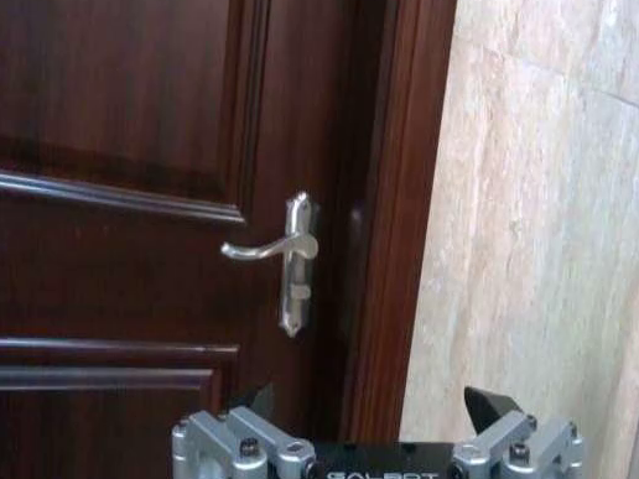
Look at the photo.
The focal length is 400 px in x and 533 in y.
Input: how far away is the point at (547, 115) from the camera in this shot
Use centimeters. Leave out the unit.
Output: 54.3
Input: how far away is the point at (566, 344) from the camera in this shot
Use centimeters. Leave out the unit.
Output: 60.5
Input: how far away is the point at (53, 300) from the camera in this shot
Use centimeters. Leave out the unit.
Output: 50.1
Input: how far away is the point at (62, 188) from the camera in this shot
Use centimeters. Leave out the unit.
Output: 48.9
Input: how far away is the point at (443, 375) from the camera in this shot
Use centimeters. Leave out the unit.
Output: 54.7
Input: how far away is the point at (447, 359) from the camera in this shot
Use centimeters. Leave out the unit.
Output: 54.6
